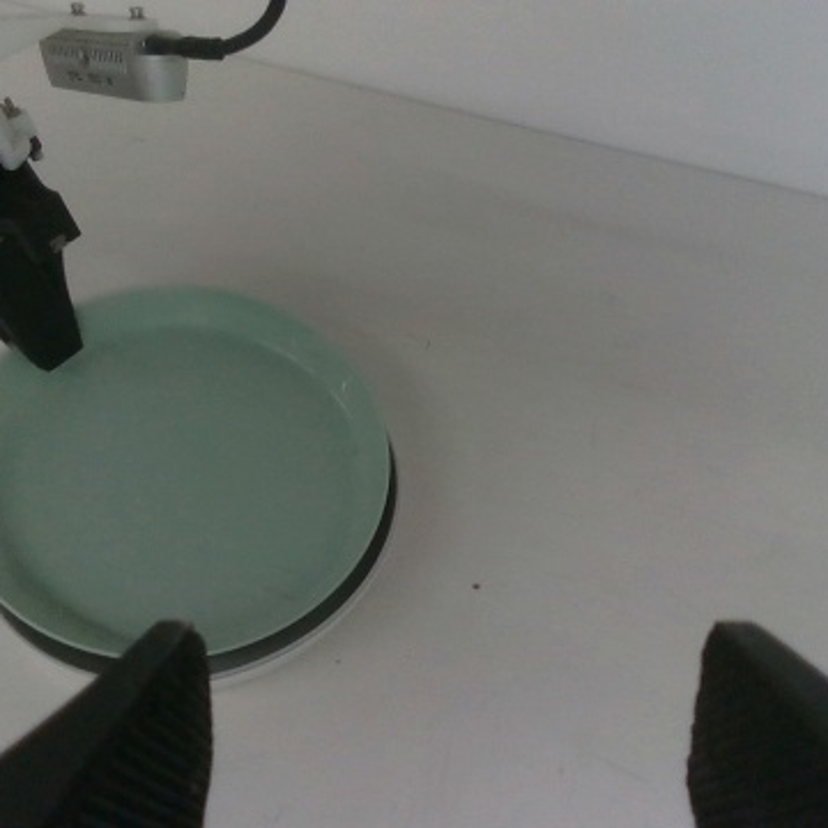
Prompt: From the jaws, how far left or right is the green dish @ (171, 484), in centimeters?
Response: left: 11.4 cm

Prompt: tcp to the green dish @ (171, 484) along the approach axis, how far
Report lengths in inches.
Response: around 13.5 in

